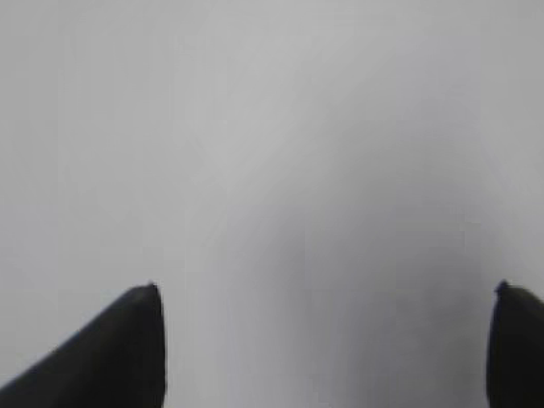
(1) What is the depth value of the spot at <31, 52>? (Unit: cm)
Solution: approx. 31 centimetres
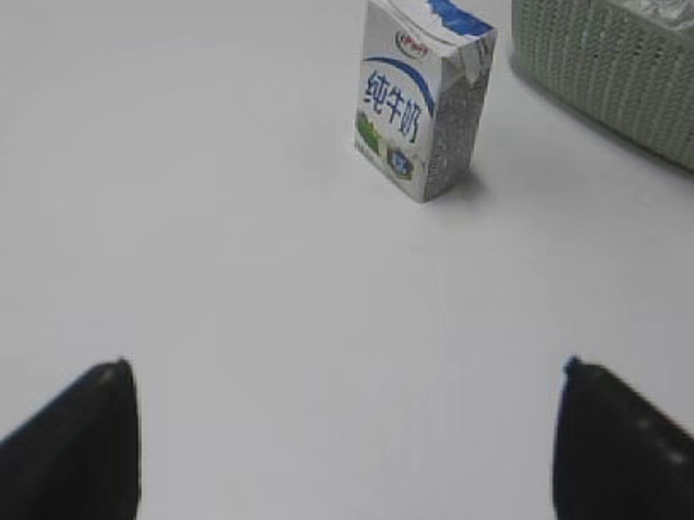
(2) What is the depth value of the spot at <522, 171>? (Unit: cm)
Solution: approx. 51 centimetres
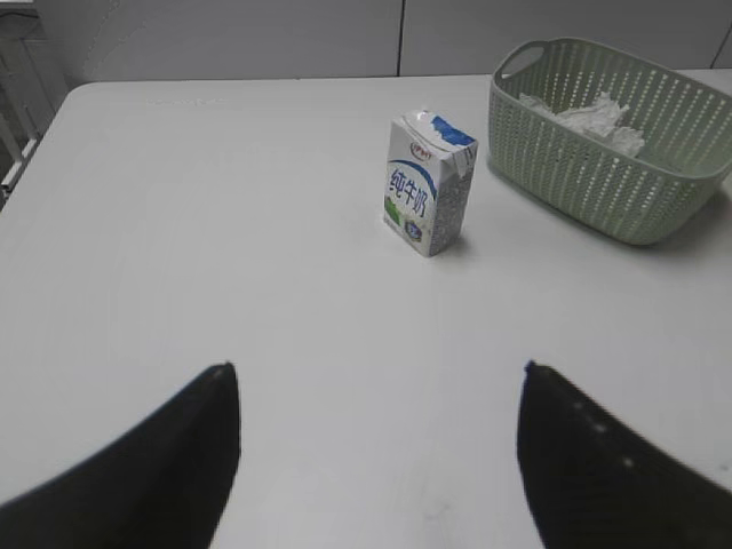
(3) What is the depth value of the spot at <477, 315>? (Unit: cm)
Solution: approx. 45 centimetres
